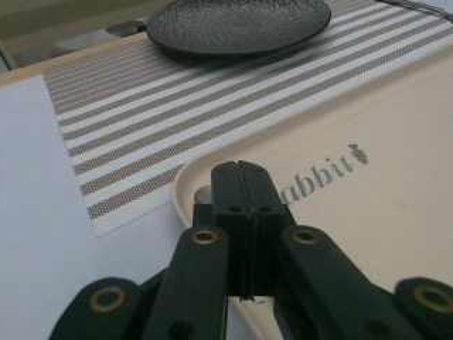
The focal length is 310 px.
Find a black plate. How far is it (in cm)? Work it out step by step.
Position in the image: (210, 27)
Endpoints: (147, 27), (323, 27)
Apparent size = 323 - 147 = 176 px
Real size ≈ 18.9 cm
Distance = focal length * real size / apparent size = 310 * 18.9 / 176 = 33.3 cm
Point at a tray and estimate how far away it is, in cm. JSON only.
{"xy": [382, 160], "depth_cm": 19.6}
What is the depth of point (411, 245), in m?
0.153
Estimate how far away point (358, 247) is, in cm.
15.6
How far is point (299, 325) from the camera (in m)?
0.066
